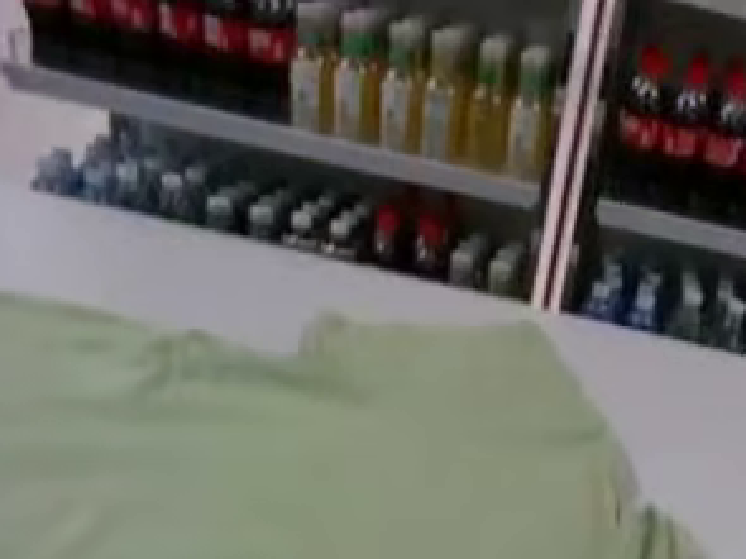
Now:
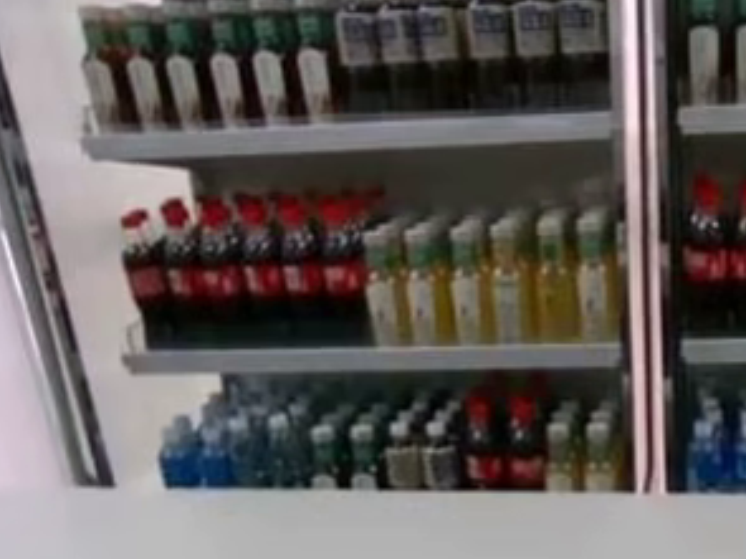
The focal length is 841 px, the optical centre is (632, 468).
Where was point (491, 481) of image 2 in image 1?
hidden
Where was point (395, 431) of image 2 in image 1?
[297, 221]
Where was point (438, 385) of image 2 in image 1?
[348, 188]
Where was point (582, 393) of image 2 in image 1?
[493, 229]
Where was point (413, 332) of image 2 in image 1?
[333, 122]
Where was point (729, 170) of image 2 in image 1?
[680, 45]
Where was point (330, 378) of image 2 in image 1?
[233, 149]
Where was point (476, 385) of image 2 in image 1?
[388, 196]
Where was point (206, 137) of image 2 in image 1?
out of view
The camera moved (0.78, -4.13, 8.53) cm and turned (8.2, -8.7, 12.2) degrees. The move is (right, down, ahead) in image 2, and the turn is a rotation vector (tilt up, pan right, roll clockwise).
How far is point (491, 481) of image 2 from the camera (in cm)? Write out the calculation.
In image 1: hidden, so can't triangulate
Estimated depth ≈ 151.8 cm
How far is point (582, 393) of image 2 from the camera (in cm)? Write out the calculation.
In image 1: (493, 229)
Lens distortion: small
Corrected for the turn = (493, 229) rotated by (-8.2, 8.7, -12.2) degrees = (591, 377)
Parallax in y = 377 − 393 = -16 px
Pixels from centre = 377 − 468 = -91 px
Depth = (focal length × move down − pixels from centre × move ahead) ÷ parallax = (841 × (-4.13) − (-91) × 8.53) ÷ (-16) = (-3473.33 − (-776.23)) ÷ (-16) = -2697.1 ÷ (-16) = 168.6 cm
